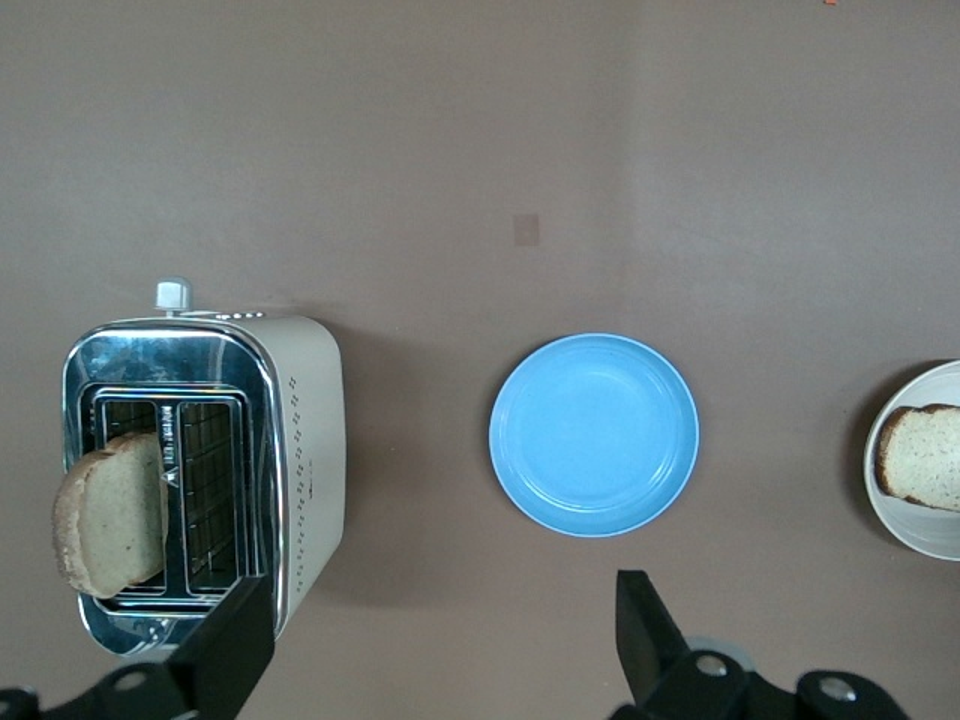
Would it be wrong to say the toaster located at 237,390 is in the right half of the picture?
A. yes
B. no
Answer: A
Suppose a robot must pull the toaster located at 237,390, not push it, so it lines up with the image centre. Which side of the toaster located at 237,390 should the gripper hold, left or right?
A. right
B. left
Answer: A
